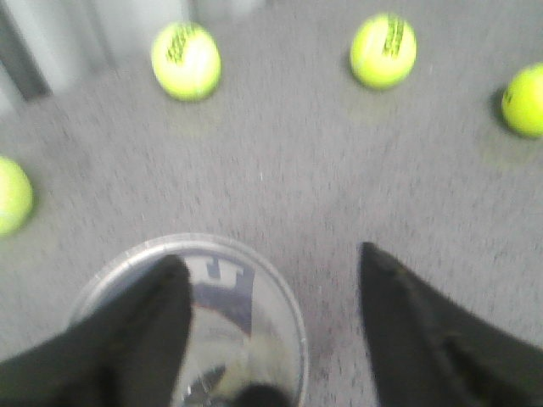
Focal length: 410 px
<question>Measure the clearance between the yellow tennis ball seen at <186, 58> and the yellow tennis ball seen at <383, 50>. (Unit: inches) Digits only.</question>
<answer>5</answer>
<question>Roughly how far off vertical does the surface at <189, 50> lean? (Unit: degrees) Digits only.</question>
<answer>67</answer>
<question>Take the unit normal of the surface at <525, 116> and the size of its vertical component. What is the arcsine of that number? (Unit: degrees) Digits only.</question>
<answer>4</answer>
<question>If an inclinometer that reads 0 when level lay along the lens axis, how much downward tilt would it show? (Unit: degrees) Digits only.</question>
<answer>61</answer>
